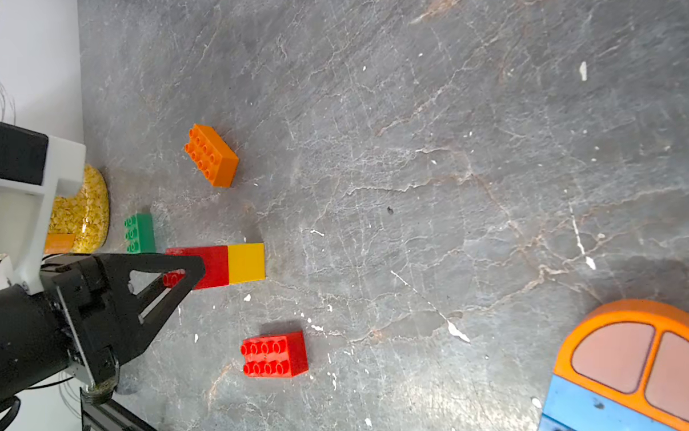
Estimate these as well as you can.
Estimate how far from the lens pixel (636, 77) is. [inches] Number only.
6.9
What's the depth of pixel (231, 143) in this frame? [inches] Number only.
15.6
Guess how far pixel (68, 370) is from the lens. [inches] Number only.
9.8
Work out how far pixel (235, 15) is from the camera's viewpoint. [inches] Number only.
15.4
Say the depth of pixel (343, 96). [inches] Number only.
11.7
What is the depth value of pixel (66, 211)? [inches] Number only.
22.8
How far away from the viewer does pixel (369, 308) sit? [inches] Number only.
11.0
